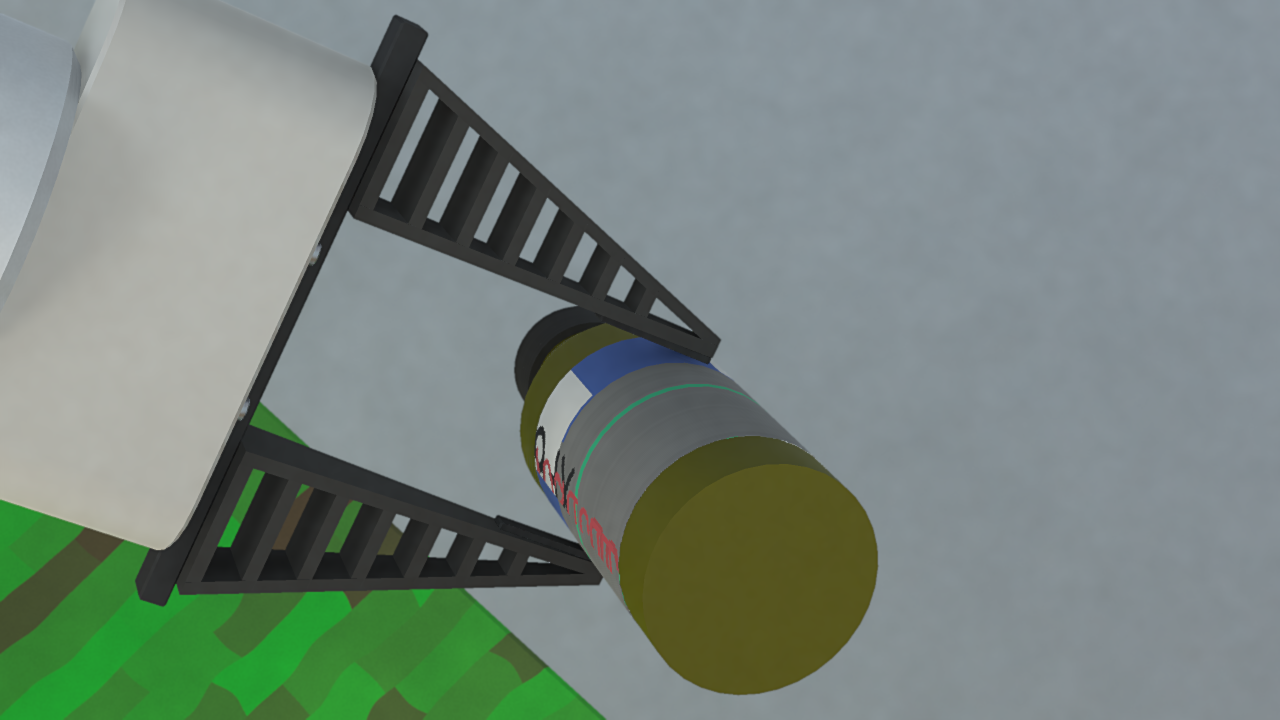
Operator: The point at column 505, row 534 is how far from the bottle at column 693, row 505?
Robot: around 6.9 cm
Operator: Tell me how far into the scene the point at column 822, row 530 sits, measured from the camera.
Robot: around 41.7 cm
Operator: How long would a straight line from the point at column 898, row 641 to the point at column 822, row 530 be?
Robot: around 117.4 cm
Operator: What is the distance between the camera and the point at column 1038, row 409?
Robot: around 163.5 cm
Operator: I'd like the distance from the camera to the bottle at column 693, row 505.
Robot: around 40.6 cm
